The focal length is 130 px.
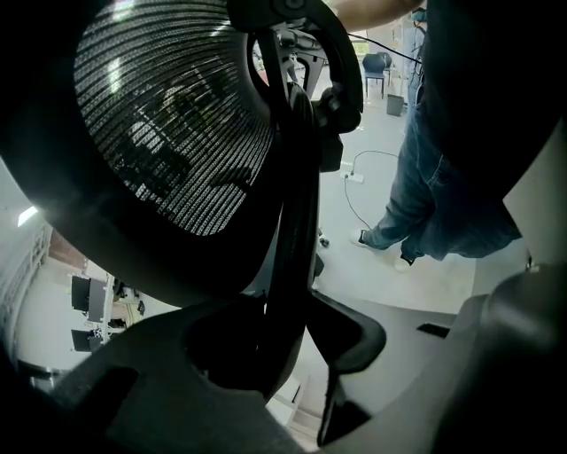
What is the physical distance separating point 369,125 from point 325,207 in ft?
4.889

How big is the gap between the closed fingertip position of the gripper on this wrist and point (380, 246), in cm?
97.1

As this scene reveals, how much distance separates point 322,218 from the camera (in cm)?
116.0

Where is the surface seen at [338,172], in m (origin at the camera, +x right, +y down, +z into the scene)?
(0.580, -0.535, 1.287)

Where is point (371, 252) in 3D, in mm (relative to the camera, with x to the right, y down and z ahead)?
(680, 218, 911)

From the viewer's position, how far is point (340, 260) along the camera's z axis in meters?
0.971

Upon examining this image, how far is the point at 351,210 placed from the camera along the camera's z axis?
3.586 ft

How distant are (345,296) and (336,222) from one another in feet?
1.965

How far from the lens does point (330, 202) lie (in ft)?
3.910

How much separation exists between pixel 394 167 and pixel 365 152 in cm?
36.0

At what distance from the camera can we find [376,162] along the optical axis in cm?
117.9

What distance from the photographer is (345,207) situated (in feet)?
3.691

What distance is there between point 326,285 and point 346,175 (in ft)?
3.459

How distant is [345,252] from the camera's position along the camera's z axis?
98.1cm

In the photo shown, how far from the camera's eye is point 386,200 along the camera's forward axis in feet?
3.305

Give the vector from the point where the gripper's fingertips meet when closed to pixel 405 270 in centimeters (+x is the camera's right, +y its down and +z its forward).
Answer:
(88.6, 29.1, 64.1)

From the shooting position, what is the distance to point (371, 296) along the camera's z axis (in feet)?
2.575

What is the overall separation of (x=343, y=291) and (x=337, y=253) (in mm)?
293

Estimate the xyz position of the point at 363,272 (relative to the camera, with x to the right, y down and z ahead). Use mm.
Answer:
(596, 362, 874)

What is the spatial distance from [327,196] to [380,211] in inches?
19.50
